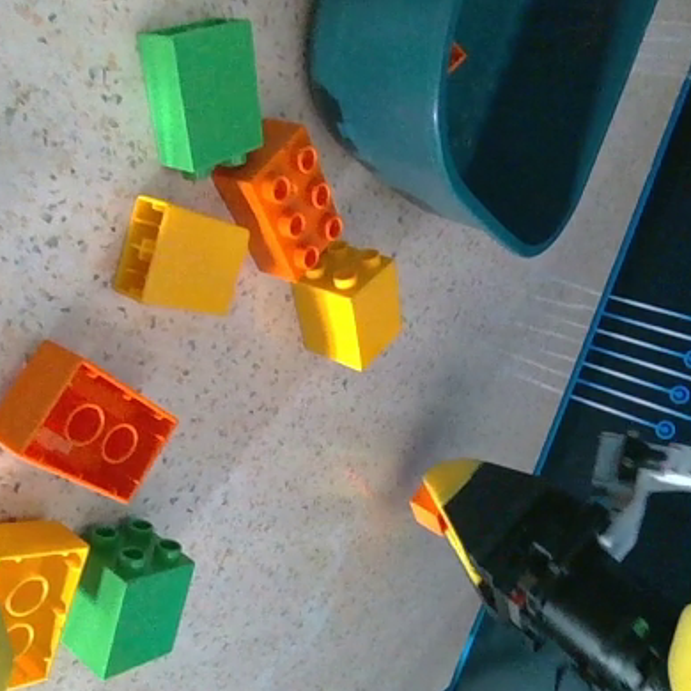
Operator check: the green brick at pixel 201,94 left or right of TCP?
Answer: Left
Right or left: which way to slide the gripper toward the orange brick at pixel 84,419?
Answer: Left
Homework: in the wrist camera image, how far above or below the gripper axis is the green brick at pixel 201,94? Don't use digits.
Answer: Two inches up
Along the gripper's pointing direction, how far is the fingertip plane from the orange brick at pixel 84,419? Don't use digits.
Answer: Four inches
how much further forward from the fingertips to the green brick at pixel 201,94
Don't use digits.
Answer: Six inches
